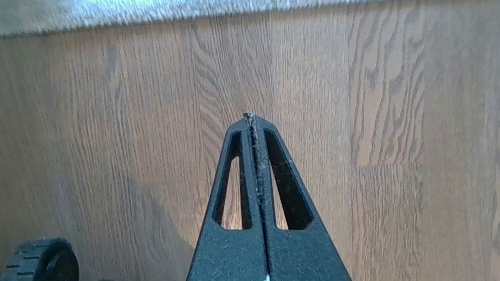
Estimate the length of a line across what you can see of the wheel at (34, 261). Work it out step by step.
True span ~ 10.4 cm
Opposite edges: (8, 263), (76, 259)
Span in pixels = sqrt((76 - 8)**2 + (263 - 259)**2) = 68 px
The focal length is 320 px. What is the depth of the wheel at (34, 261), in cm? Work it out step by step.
Distance from the camera = focal length * true span / span in pixels = 320 * 10.4 / 68 = 48.9 cm
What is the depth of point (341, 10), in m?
0.504
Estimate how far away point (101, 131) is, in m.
0.548
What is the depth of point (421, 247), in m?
0.561
